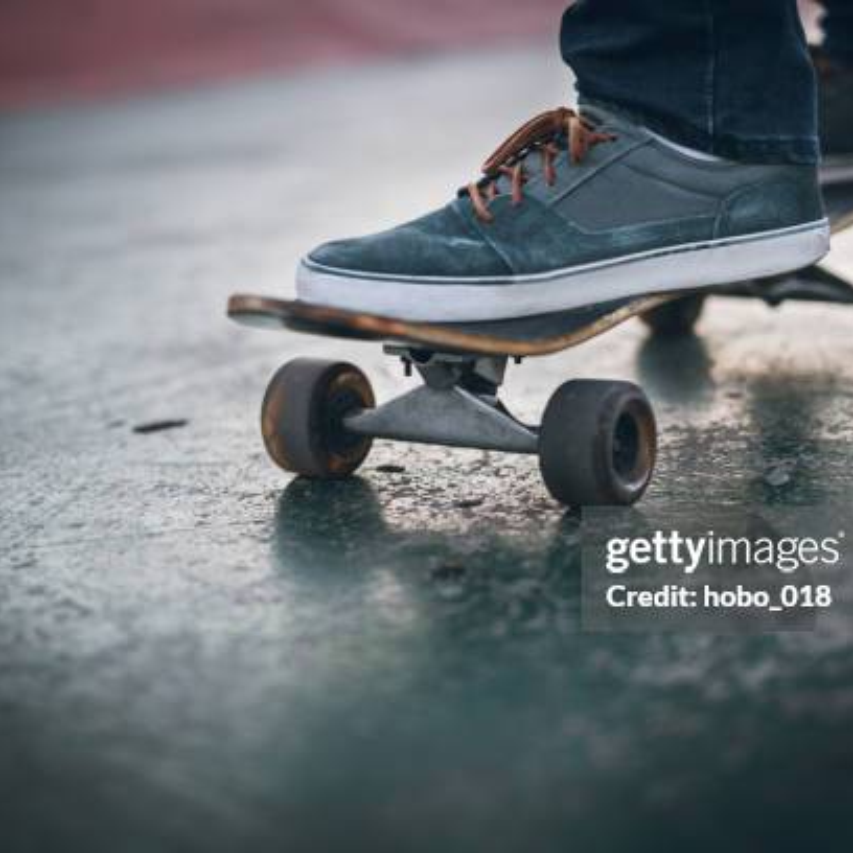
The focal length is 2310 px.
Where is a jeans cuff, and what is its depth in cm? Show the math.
Pixel: (720, 141)
Edge pixels: (578, 101), (820, 159)
Apparent span = sqrt((820 - 578)^2 + (159 - 101)^2) = 249 px
Actual span: about 14.9 cm
Depth = focal length * actual span / apparent span = 2310 * 14.9 / 249 = 138.2 cm
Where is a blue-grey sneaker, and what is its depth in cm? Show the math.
Pixel: (578, 231)
Edge pixels: (297, 272), (816, 193)
Apparent span = sqrt((816 - 297)^2 + (272 - 193)^2) = 525 px
Actual span: about 30.7 cm
Depth = focal length * actual span / apparent span = 2310 * 30.7 / 525 = 135.1 cm
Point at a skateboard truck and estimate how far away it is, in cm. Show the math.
Pixel: (463, 417)
Edge pixels: (262, 404), (655, 442)
Apparent span = sqrt((655 - 262)^2 + (442 - 404)^2) = 395 px
Actual span: about 22.8 cm
Depth = focal length * actual span / apparent span = 2310 * 22.8 / 395 = 133.3 cm
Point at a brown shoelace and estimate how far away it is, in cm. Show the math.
Pixel: (527, 145)
Edge pixels: (471, 197), (584, 120)
Apparent span = sqrt((584 - 471)^2 + (197 - 120)^2) = 137 px
Actual span: about 8.1 cm
Depth = focal length * actual span / apparent span = 2310 * 8.1 / 137 = 136.6 cm
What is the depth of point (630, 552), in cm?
123.3
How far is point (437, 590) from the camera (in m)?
1.202
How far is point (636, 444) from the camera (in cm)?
131.8
